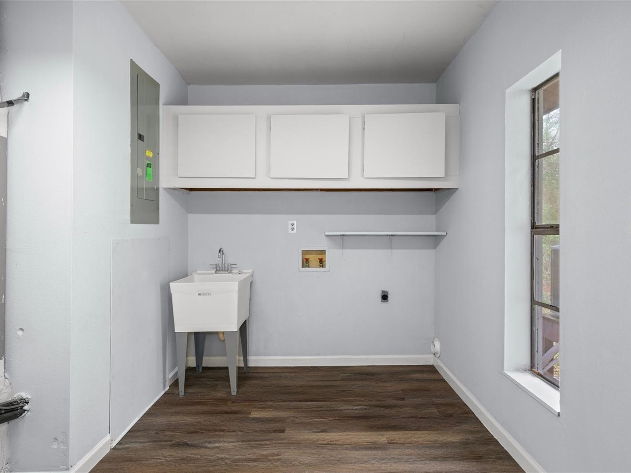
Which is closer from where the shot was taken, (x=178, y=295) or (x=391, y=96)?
(x=178, y=295)

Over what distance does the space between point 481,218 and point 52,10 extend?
2667 millimetres

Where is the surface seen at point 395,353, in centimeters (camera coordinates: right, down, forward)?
(75, 109, 362)

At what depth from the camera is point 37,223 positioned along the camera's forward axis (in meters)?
1.87

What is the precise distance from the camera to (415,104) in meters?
3.15

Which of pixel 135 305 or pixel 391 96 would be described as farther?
pixel 391 96

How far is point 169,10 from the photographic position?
243 centimetres

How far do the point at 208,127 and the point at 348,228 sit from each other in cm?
150

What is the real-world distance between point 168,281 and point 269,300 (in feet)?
3.06

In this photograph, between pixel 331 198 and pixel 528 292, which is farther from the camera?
pixel 331 198

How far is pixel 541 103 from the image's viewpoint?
7.16 feet

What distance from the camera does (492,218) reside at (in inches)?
95.0

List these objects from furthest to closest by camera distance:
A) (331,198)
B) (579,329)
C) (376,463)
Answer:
1. (331,198)
2. (376,463)
3. (579,329)

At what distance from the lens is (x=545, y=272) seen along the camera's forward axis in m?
2.15

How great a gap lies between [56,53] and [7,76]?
0.25 meters

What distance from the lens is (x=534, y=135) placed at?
2218 millimetres

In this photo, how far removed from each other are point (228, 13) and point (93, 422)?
8.26ft

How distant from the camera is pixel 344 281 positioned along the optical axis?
3.62m

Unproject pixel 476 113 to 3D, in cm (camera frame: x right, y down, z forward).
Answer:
(112, -86, 270)

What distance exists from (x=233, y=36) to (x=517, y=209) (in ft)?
7.24

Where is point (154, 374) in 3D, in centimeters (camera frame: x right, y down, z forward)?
(-117, 101, 284)

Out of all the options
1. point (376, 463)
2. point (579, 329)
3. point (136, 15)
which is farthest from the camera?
point (136, 15)

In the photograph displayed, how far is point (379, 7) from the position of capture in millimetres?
2398
